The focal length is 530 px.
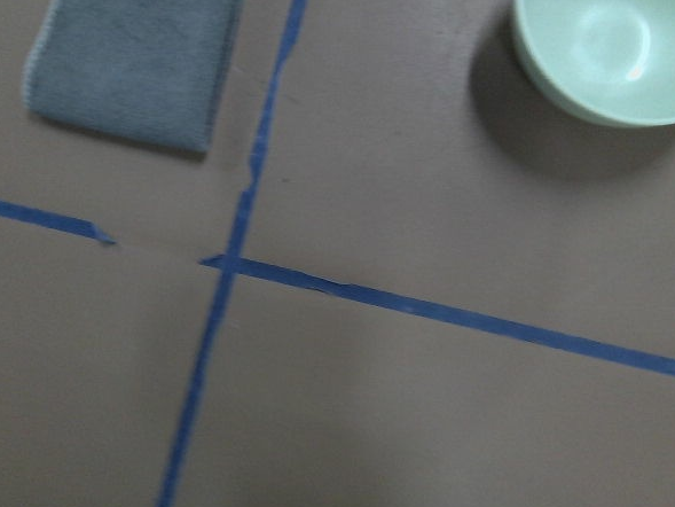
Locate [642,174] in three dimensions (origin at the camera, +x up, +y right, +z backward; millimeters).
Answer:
(47, 183, -315)

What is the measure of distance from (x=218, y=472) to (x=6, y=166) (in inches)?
9.09

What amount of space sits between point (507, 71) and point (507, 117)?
0.03 metres

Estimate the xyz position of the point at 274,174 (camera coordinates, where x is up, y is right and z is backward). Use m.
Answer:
(0.048, -0.039, -0.325)

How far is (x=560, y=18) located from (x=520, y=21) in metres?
0.07

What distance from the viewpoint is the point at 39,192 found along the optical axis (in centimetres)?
33.2

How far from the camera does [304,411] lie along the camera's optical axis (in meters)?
0.32

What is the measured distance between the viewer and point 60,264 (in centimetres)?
33.1

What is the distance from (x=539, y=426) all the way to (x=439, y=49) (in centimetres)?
23.5

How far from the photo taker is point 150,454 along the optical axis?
32.7 centimetres

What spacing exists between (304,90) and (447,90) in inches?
3.45

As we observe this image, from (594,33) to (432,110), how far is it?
0.11m

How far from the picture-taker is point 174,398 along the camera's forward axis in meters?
0.33

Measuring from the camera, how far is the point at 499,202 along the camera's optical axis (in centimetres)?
31.9

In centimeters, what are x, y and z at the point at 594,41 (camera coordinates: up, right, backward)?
(12.8, 15.5, -31.6)

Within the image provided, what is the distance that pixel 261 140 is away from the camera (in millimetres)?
326

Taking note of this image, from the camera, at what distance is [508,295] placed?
31.8 centimetres

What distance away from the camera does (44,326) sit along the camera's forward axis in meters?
0.33
